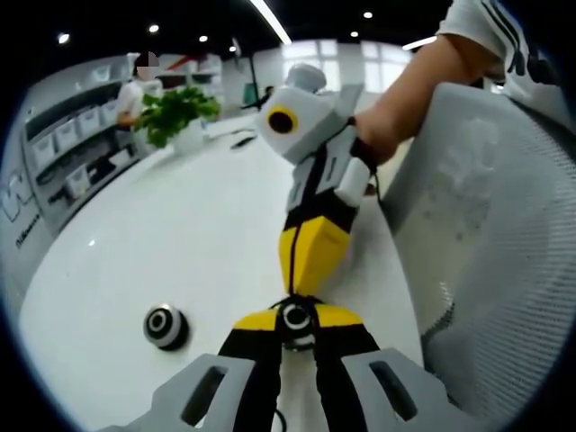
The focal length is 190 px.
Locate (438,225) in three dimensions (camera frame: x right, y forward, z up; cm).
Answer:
(14.9, 15.6, -0.4)

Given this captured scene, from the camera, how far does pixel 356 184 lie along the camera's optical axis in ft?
0.397

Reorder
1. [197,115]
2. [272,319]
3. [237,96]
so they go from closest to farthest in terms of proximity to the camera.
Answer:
1. [272,319]
2. [197,115]
3. [237,96]

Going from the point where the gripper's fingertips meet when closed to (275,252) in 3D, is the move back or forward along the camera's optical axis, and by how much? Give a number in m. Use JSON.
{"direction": "forward", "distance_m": 0.079}

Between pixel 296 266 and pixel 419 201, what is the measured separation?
17.0cm

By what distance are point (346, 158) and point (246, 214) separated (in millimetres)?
169

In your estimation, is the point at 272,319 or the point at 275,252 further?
the point at 275,252

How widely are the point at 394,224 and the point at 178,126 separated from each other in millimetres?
723

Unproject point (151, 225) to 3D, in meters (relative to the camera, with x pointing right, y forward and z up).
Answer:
(-0.245, 0.265, -0.007)

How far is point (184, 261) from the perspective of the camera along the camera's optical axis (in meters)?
0.194

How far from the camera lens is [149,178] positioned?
19.80 inches

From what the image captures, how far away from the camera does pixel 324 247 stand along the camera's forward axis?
120mm

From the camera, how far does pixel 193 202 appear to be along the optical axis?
305 mm

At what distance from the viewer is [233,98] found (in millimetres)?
4218

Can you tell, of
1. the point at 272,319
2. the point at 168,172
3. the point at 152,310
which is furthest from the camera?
the point at 168,172

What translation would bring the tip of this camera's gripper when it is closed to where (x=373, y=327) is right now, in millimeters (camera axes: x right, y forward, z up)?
(57, 4, -21)

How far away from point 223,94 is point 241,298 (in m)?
5.010

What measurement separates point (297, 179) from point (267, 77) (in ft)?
17.907

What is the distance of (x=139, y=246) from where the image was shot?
0.734 feet

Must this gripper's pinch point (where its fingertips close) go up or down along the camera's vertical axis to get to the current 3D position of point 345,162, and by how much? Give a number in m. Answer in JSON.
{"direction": "up", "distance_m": 0.098}

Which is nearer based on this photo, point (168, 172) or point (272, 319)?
point (272, 319)

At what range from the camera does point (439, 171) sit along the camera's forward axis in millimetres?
159

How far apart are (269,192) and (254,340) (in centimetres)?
24.6

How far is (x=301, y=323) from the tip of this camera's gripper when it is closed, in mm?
9

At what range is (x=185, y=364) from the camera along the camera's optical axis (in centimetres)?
10.2

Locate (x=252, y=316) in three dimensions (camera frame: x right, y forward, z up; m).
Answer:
(-0.022, 0.092, -0.051)

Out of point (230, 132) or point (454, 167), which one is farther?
point (230, 132)
